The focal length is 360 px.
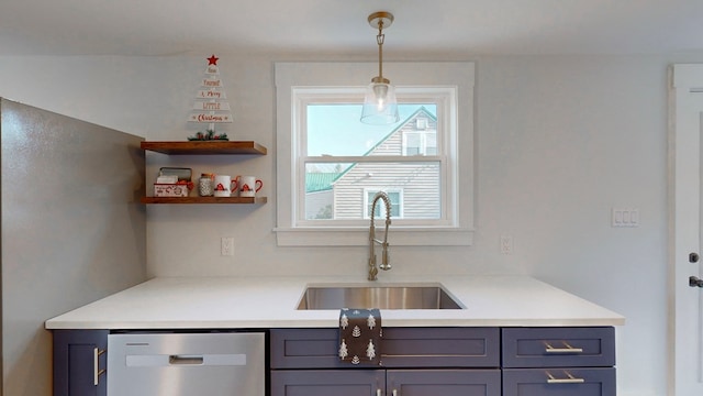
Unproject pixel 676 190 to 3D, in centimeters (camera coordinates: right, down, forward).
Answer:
(188, -4, 210)

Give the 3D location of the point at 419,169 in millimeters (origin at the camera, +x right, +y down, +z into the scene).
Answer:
(419, -174, 2252)

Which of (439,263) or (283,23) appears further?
(439,263)

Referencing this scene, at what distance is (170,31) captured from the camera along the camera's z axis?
1.83 m

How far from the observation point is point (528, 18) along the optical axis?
1726mm

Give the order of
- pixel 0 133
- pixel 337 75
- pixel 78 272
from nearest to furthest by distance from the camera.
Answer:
pixel 0 133
pixel 78 272
pixel 337 75

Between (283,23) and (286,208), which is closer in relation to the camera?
(283,23)

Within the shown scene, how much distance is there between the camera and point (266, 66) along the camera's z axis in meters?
2.13

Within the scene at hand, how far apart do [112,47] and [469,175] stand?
83.9 inches

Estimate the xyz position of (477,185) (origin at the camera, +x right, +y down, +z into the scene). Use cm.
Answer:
(74, -7, 214)

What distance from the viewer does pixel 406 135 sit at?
2248 millimetres

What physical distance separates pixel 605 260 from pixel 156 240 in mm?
2637

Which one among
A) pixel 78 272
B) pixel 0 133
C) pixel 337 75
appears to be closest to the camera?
pixel 0 133

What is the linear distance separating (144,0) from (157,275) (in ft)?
4.72

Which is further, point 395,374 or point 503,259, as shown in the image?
point 503,259

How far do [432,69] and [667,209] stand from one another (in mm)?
1598

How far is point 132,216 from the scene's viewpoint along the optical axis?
1964 millimetres

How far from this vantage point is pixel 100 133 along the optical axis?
1688 mm

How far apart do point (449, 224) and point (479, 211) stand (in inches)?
7.6

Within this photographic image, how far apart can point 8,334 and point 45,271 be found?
0.81 feet

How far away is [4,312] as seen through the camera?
4.08 ft

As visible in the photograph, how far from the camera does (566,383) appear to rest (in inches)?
54.8

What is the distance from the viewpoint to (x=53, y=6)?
5.23 ft
